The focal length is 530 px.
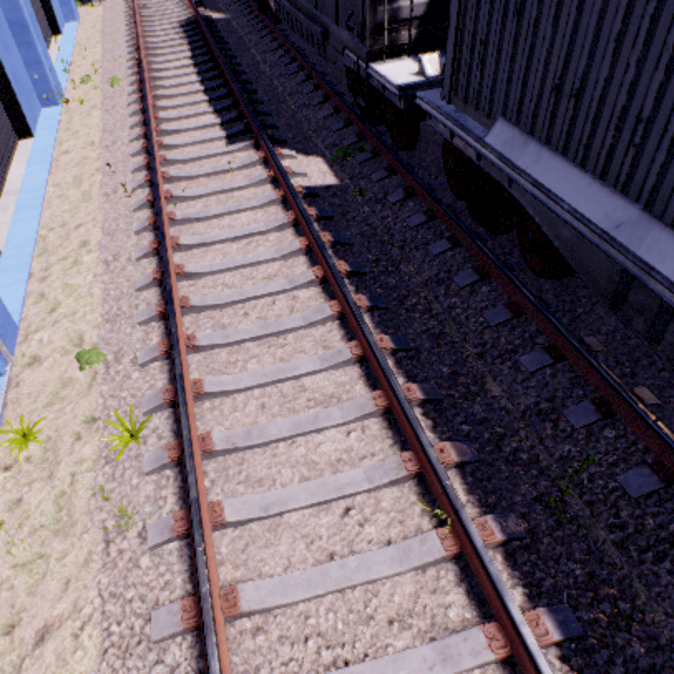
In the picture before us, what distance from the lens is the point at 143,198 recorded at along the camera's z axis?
346 inches

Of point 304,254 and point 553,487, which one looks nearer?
point 553,487

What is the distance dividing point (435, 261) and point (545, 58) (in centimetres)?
265

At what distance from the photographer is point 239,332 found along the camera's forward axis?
20.6ft

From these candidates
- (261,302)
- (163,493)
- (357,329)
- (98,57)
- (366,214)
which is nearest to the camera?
(163,493)

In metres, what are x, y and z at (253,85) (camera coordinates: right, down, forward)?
(-2.11, -6.13, 13.06)

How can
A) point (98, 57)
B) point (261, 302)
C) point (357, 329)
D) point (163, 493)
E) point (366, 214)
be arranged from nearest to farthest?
point (163, 493)
point (357, 329)
point (261, 302)
point (366, 214)
point (98, 57)

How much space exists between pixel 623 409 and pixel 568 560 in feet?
5.37

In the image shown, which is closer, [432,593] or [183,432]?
[432,593]

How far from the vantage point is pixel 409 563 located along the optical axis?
4202mm

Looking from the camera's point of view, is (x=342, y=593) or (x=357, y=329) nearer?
(x=342, y=593)

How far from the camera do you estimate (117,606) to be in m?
4.08

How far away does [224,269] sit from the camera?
7.29m

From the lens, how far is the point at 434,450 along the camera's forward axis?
4704mm

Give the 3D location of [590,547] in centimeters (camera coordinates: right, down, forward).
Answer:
(202, 171, 447)

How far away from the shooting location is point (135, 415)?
18.1ft

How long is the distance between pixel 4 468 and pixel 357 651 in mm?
3923

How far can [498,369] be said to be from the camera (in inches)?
233

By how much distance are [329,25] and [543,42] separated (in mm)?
5870

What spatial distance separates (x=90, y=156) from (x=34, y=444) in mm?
7552

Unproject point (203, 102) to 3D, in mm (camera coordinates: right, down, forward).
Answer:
(-3156, -5439, 12276)

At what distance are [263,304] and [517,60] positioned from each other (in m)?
3.84

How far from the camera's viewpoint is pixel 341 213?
27.7 ft
